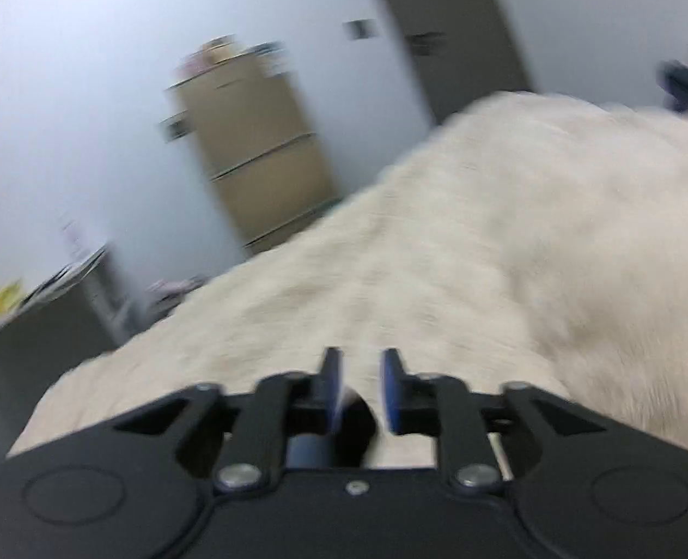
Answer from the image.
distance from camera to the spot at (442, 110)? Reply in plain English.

Depth: 69.9 in.

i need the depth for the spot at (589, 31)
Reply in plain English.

Approximately 52.6 in.

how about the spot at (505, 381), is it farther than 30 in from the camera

no

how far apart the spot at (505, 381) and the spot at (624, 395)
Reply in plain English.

About 5.8 in apart.

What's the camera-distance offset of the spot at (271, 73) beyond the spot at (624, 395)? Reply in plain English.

About 38.7 in further away.

